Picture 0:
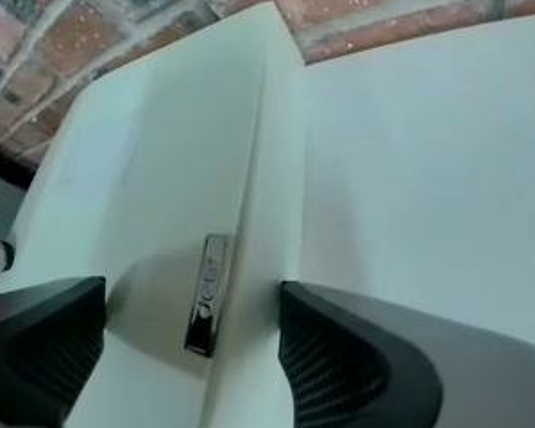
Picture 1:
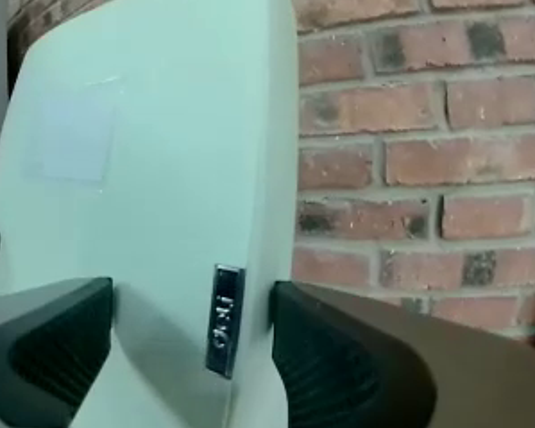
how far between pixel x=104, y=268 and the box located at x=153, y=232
29 mm

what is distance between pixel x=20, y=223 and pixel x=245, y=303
126 mm

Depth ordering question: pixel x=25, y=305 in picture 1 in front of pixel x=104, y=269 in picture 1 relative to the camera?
yes

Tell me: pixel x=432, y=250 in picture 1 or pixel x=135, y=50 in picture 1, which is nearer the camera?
pixel x=135, y=50 in picture 1

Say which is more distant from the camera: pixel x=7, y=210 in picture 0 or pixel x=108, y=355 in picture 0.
pixel x=7, y=210 in picture 0

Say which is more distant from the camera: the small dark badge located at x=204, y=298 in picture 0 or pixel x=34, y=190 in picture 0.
pixel x=34, y=190 in picture 0

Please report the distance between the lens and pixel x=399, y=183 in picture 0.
143 mm

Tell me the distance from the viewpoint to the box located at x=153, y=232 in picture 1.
93 mm

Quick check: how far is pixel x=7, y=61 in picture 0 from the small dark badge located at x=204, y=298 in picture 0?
317 mm

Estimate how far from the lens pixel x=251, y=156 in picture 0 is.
94 mm

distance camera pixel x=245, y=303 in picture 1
85 mm

